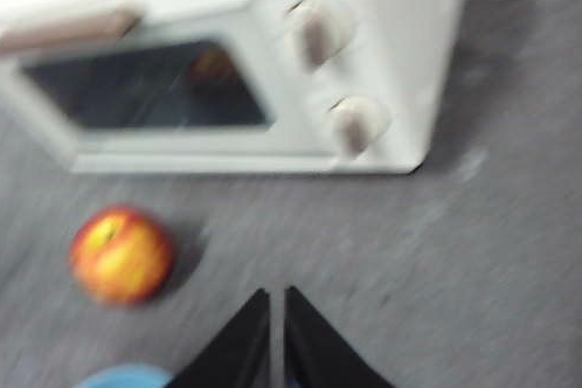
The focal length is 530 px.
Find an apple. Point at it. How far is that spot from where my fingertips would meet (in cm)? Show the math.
Where the fingertips would meet: pixel (278, 303), depth ≈ 12.3 cm
Apple: pixel (120, 249), depth ≈ 37.9 cm
Ahead = object depth - fingertip depth = 37.9 - 12.3 = 25.6 cm
Right of the fingertips ≈ -11.1 cm
Down from the fingertips ≈ 2.2 cm
Straight-line distance = sqrt(ahead^2 + right^2 + down^2) = sqrt(25.6^2 + (-11.1)^2 + 2.2^2) = 28.0 cm
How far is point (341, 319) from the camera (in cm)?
34.0
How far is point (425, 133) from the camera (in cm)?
36.1
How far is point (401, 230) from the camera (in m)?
0.368
